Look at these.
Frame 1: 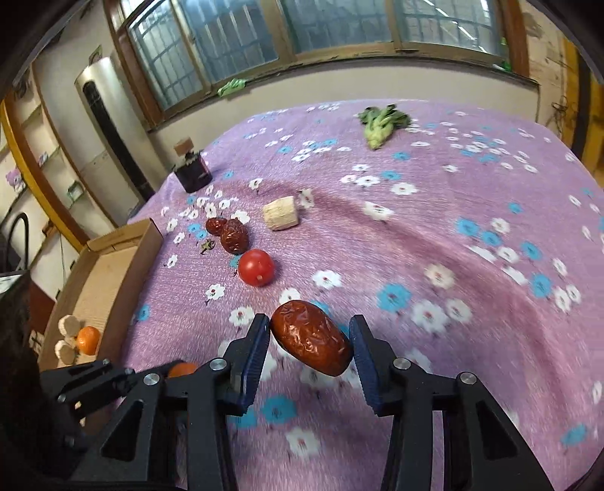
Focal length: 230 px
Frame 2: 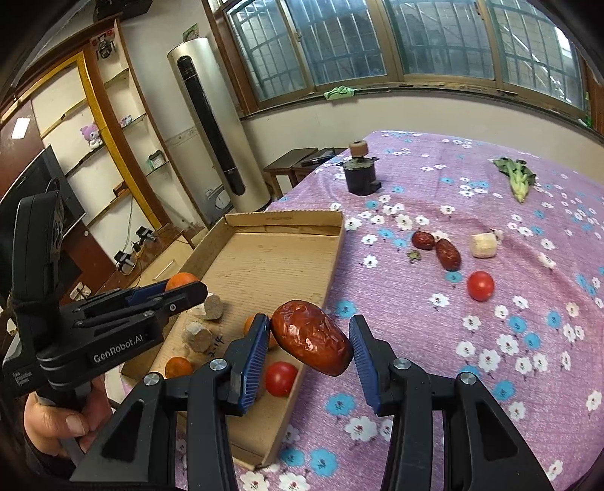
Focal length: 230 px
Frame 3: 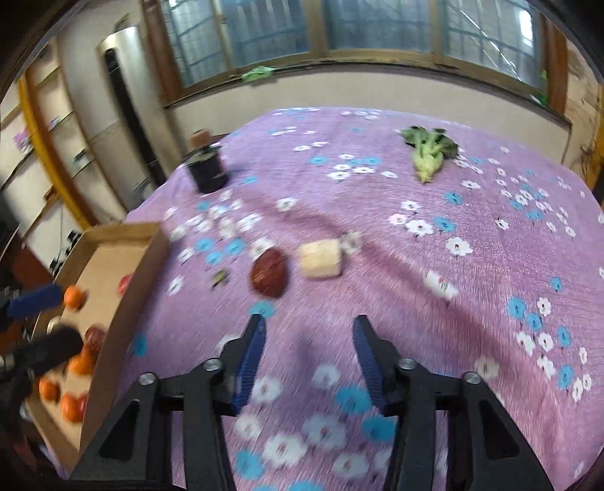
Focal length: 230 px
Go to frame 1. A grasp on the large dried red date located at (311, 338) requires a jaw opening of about 2.6 cm.
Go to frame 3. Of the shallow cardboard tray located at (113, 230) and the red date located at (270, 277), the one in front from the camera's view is the red date.
